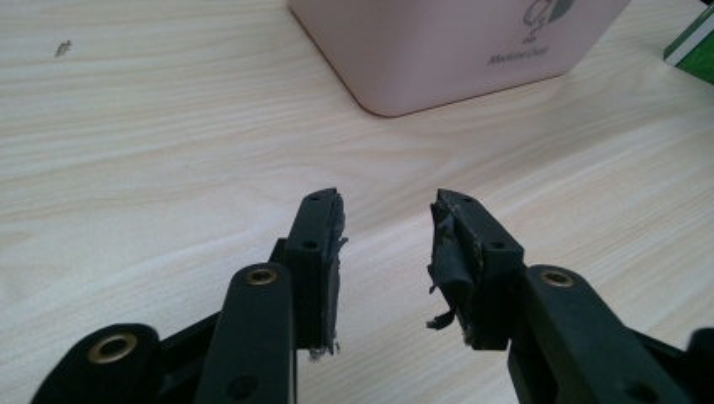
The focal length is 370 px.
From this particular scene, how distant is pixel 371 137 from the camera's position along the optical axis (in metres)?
0.22

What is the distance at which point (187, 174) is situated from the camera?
0.593 feet

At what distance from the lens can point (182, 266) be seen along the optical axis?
15.5 centimetres

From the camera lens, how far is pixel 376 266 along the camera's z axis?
173 millimetres

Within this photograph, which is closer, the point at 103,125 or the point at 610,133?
the point at 103,125

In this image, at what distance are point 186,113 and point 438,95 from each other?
0.495ft

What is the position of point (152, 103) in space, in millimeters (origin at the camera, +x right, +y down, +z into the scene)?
(-113, -55, 201)

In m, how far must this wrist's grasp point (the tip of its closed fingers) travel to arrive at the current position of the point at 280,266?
0.05

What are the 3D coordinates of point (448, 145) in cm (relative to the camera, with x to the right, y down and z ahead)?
(5.7, -3.5, 22.9)

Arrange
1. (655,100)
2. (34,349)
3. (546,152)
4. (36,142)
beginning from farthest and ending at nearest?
(655,100)
(546,152)
(36,142)
(34,349)

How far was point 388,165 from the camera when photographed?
0.21m

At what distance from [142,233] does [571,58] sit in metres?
0.31

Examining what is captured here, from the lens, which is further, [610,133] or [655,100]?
[655,100]

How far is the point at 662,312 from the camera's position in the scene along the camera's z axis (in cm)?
19.0

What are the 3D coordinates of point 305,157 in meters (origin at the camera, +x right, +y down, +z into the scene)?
(-0.028, -0.025, 0.201)

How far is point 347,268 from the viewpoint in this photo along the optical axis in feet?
0.56

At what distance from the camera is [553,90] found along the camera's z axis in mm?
289

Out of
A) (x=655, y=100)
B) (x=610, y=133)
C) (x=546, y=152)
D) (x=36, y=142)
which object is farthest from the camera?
(x=655, y=100)

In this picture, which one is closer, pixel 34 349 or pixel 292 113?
pixel 34 349

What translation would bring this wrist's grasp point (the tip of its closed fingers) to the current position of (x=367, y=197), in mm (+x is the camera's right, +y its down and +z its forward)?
(-4, -10, 81)

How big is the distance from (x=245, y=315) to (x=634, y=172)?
0.28m

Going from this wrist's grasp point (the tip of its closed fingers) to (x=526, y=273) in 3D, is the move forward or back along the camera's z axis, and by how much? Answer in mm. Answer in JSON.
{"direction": "back", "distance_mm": 41}

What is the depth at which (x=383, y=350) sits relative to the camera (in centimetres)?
15.2

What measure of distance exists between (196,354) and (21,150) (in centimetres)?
17.4

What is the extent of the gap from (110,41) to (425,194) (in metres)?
0.21

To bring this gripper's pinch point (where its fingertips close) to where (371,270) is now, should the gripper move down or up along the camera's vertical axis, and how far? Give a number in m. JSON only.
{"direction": "down", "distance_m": 0.024}

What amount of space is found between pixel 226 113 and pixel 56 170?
0.08 m
